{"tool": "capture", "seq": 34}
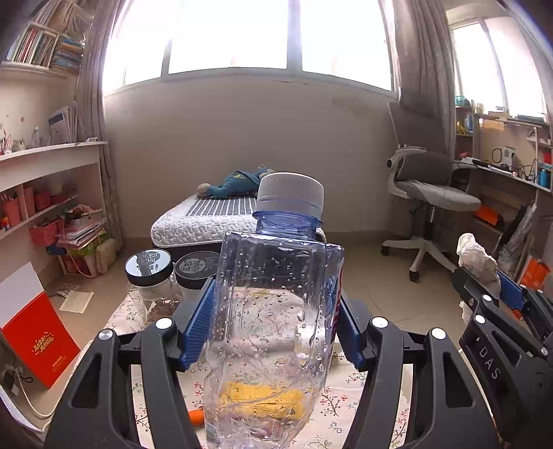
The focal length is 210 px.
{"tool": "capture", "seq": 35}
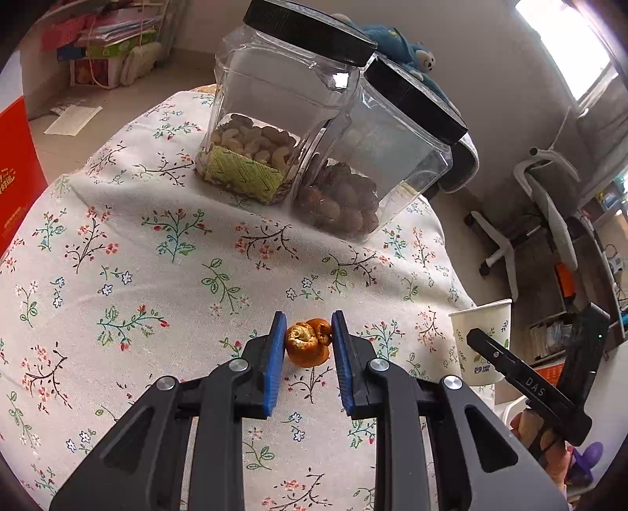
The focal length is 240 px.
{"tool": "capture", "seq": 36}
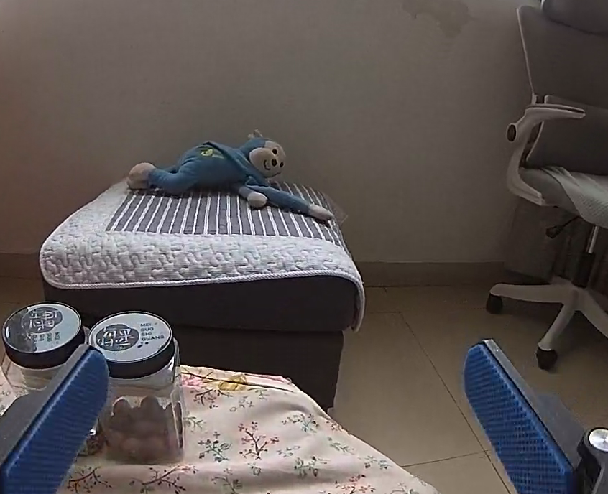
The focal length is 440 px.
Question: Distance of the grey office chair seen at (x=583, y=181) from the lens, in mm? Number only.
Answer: 1042

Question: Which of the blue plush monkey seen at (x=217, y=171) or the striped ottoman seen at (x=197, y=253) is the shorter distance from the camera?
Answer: striped ottoman

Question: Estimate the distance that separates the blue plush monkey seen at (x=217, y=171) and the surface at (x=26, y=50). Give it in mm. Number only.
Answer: 747

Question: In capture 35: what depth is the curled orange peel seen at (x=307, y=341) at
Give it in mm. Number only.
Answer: 113

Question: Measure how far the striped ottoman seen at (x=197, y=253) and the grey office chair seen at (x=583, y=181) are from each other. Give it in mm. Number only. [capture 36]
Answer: 1018

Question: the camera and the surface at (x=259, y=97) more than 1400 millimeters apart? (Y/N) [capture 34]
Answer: N.

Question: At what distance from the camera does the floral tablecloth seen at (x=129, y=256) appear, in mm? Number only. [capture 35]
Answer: 143

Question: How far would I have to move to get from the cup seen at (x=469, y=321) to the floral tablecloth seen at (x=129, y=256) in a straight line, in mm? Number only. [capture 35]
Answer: 300

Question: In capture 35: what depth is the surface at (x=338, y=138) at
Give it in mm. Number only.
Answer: 159

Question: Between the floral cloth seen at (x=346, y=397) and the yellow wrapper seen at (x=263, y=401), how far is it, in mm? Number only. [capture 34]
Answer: 293

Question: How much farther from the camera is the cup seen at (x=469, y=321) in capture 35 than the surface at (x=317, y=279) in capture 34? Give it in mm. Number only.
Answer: 113

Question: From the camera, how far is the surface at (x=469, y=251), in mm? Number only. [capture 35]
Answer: 970

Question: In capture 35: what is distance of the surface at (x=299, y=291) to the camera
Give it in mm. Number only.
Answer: 194

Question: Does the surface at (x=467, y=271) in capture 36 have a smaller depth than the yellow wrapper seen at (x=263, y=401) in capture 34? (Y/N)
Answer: N.

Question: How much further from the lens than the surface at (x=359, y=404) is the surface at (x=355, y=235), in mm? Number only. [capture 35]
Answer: 180

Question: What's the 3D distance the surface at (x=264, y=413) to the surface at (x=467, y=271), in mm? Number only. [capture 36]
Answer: 1180

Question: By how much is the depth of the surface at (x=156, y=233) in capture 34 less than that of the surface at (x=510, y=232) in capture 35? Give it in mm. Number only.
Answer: 410

